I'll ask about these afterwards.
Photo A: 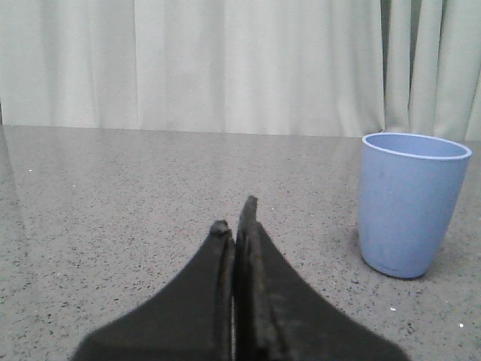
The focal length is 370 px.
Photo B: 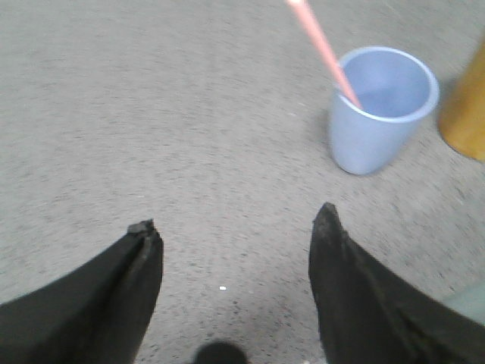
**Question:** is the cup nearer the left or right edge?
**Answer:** right

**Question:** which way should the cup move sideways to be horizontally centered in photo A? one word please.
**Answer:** left

